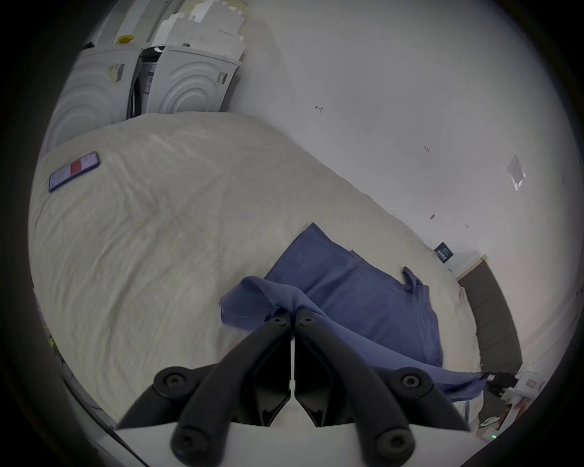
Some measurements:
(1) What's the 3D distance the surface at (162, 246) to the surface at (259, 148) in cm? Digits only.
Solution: 52.3
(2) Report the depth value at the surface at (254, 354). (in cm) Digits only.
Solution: 6.1
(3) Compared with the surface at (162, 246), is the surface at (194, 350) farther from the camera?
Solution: no
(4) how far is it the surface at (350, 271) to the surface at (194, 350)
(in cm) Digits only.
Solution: 34.0
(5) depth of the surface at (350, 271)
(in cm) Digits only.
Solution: 37.6
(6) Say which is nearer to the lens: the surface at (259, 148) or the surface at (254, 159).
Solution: surface at (254, 159)
